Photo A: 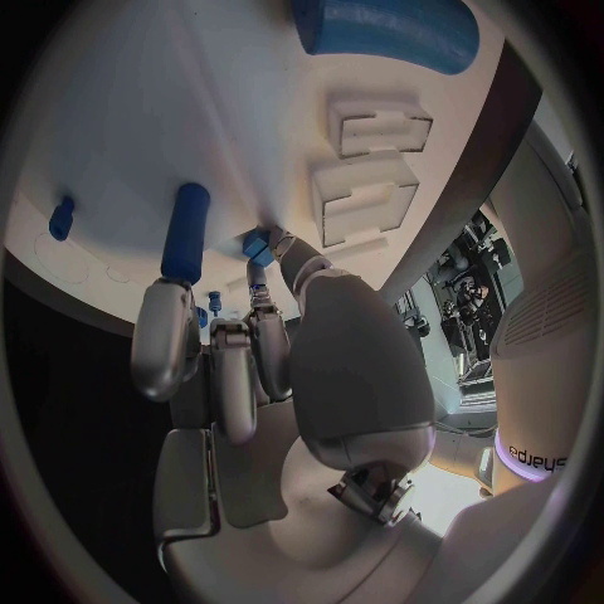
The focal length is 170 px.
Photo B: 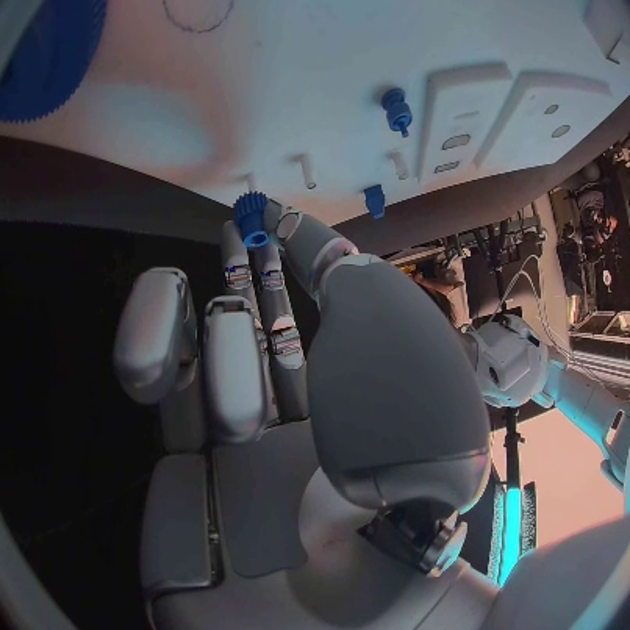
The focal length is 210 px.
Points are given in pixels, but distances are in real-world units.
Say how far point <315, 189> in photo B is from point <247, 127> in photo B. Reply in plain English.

Just about 91mm.

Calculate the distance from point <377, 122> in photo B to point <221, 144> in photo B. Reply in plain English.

My estimate is 95mm.

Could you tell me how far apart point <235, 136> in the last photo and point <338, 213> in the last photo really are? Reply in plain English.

162mm or so.

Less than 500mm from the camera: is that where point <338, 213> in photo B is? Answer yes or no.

Yes.

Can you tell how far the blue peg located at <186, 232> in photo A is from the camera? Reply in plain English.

About 56mm.

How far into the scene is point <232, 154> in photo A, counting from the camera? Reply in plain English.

Looks like 65mm.

